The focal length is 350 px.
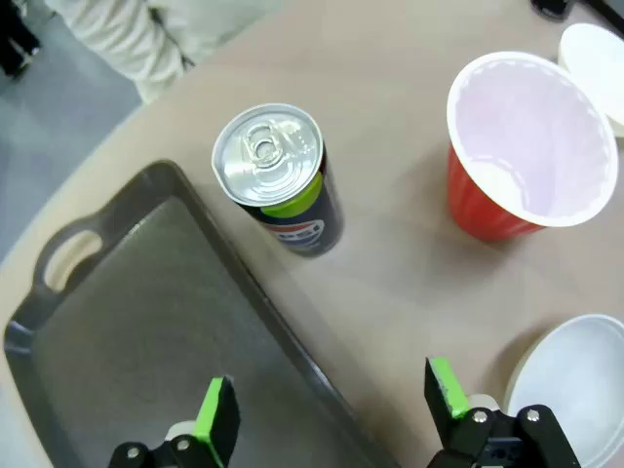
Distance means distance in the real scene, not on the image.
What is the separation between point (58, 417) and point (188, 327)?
0.192 meters

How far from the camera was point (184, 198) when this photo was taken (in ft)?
0.896

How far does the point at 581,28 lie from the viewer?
0.206 metres

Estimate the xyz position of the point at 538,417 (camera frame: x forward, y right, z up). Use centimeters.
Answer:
(7.9, 6.7, -5.2)

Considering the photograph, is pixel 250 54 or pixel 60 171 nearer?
pixel 250 54

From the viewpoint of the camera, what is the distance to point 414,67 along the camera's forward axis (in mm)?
276

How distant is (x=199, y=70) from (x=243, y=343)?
0.857ft

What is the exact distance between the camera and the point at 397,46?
28.4 cm

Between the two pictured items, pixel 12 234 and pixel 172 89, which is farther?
pixel 12 234

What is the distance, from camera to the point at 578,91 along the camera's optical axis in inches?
5.54

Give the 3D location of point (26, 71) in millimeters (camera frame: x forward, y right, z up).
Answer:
(1756, -2085, 1228)

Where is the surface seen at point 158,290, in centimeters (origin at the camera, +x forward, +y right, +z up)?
(26.4, -12.3, -4.1)

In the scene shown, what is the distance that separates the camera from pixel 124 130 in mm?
313

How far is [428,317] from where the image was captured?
231 millimetres

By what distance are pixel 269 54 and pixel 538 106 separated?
24.2cm

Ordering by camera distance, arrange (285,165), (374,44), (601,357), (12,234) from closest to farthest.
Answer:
(285,165) < (601,357) < (374,44) < (12,234)

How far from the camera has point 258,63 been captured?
30.3cm

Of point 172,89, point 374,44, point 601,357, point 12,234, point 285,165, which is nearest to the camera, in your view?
point 285,165

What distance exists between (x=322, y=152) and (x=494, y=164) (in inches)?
6.55

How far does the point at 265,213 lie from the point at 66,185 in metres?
0.291

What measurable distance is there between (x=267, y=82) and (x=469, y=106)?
190 mm

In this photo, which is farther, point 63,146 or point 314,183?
point 63,146

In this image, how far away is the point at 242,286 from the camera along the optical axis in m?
0.253
